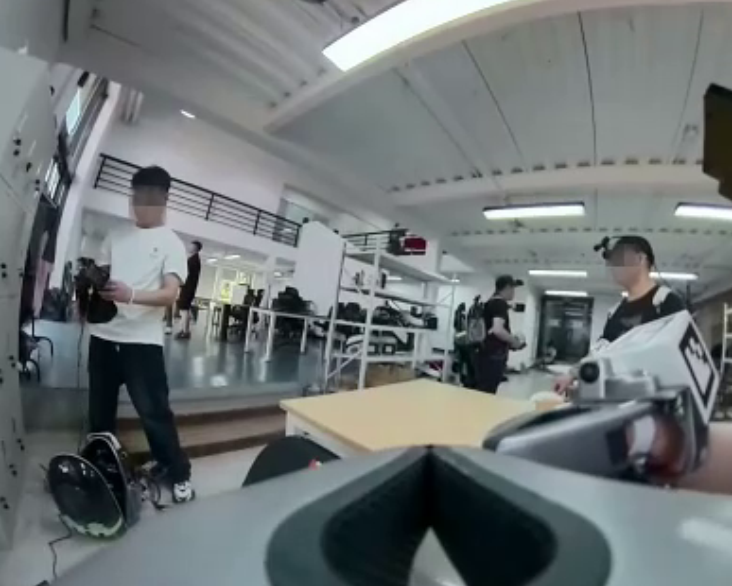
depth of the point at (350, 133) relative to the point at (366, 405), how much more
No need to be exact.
approximately 1.6 metres
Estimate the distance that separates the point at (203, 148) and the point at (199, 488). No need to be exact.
approximately 7.9 metres
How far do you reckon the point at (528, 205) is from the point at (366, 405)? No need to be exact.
approximately 2.8 metres
